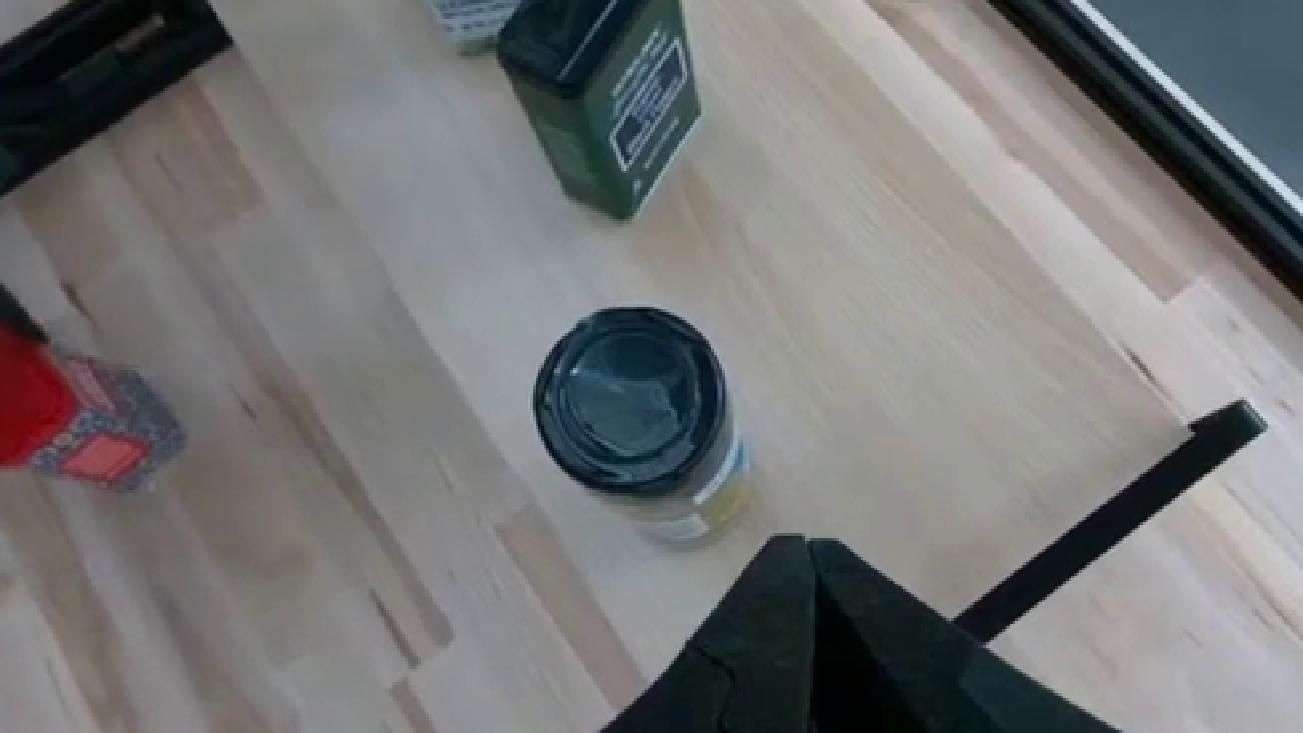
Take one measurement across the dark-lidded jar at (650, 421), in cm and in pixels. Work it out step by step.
Actual size ≈ 4.3 cm
Edges: (598, 493), (708, 343)
Size in the image = √((708 − 598)² + (493 − 343)²) = 186 px
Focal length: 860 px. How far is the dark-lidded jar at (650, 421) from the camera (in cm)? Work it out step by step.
Distance = focal length × actual size ÷ size in the image = 860 × 4.3 ÷ 186 = 19.9 cm
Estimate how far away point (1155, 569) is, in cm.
41.7
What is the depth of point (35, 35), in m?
0.524
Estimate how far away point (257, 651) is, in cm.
44.1
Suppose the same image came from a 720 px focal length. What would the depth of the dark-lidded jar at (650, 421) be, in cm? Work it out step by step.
Distance = focal length × actual size ÷ size in the image = 720 × 4.3 ÷ 186 = 16.6 cm
